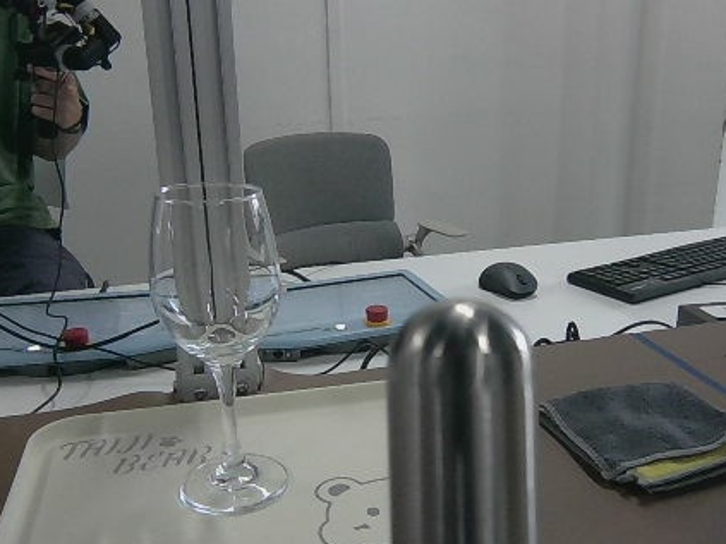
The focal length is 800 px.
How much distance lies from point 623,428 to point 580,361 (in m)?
0.16

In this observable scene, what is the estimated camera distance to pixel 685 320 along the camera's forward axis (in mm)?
945

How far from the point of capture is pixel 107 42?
123.0cm

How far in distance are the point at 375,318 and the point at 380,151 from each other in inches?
52.47

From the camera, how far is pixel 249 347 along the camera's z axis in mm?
482

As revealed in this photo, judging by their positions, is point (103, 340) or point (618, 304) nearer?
point (103, 340)

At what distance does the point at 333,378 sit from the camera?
2.286 ft

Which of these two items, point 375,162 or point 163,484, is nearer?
point 163,484

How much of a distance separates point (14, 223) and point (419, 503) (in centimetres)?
154.0

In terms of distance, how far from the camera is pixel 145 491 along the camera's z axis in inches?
20.65

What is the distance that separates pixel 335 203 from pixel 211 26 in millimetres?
1681

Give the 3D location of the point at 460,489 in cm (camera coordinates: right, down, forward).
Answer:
(1.2, 2.7, 9.6)

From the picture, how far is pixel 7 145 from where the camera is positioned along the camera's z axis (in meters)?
1.54

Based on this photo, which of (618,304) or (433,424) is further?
(618,304)

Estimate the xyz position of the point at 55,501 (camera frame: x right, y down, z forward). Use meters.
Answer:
(-0.196, 0.147, 0.514)

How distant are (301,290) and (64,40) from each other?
1.681 ft

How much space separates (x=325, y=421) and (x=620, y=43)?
7.225 ft

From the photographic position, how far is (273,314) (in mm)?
483

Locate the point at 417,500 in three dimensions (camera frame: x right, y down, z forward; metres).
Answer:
(0.007, 0.028, 0.098)

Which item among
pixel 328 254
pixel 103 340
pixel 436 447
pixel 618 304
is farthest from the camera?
pixel 328 254

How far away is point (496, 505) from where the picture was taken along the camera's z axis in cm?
9.6

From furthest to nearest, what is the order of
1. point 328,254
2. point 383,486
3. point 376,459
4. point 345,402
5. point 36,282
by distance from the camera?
point 328,254 > point 36,282 > point 345,402 > point 376,459 > point 383,486

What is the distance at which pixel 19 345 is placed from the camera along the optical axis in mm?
1012
